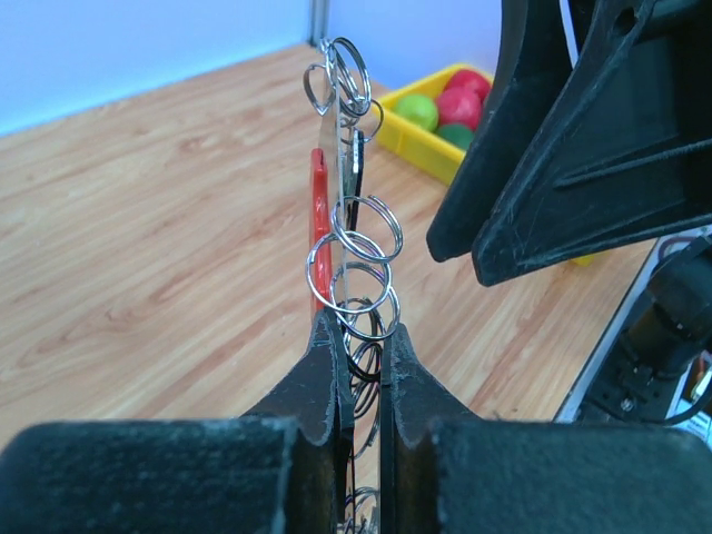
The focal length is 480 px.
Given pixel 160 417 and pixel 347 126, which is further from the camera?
pixel 160 417

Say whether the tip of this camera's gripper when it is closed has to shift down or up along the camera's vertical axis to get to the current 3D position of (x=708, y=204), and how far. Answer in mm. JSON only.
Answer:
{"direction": "up", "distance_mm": 38}

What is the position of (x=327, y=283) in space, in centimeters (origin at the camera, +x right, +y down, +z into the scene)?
(-0.7, 0.4, 12.5)

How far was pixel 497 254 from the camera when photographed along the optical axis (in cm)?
14.7

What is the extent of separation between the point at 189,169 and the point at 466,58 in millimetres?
492

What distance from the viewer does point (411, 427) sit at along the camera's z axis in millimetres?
70

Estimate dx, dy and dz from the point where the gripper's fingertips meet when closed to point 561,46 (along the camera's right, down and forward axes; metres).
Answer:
(0.073, -0.101, 0.027)

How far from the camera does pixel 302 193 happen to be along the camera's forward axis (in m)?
0.62

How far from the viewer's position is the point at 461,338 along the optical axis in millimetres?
491

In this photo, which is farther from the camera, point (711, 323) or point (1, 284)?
point (1, 284)

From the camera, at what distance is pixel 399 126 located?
65.1 centimetres

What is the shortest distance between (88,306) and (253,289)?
15.3 cm

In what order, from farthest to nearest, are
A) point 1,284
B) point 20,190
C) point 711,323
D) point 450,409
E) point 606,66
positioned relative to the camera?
point 20,190 > point 1,284 > point 711,323 > point 606,66 > point 450,409

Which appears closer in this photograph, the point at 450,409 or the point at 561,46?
the point at 450,409

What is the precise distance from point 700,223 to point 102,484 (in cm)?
16.7

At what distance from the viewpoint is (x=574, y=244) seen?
150 mm

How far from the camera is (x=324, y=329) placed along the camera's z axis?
0.393 feet

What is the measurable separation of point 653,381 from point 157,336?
485 mm

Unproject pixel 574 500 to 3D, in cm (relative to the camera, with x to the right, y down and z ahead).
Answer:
(1.4, 1.5, 3.0)

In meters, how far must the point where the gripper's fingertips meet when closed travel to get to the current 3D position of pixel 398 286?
0.38

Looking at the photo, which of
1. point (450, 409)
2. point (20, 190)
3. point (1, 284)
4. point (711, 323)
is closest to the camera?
point (450, 409)

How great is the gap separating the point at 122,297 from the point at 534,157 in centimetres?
43.5

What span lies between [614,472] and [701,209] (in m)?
0.15

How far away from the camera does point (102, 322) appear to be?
0.45 metres

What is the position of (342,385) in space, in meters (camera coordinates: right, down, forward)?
(-0.003, 0.023, 0.094)

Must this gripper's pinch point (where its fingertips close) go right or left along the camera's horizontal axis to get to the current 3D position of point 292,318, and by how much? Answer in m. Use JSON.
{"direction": "left", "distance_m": 0.067}

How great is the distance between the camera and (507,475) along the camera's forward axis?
0.101ft
